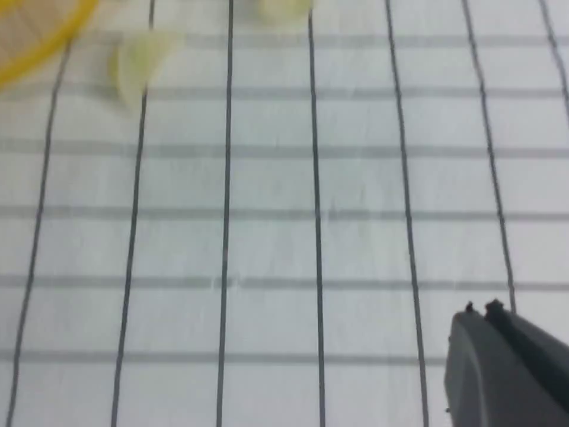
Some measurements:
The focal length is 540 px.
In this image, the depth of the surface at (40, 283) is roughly 26.8 centimeters.
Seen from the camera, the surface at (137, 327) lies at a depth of 26.3 centimeters.
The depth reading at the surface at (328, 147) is 30.0 centimeters.
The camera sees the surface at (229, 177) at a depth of 29.2 centimeters.
